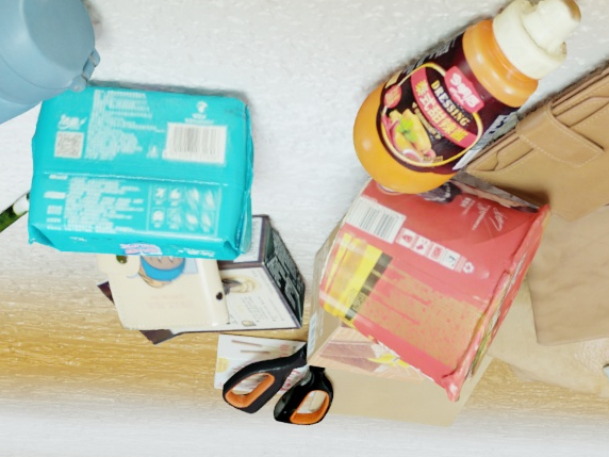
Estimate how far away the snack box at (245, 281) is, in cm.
75.1
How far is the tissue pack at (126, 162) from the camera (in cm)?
57.8
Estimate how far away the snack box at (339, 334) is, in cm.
72.9
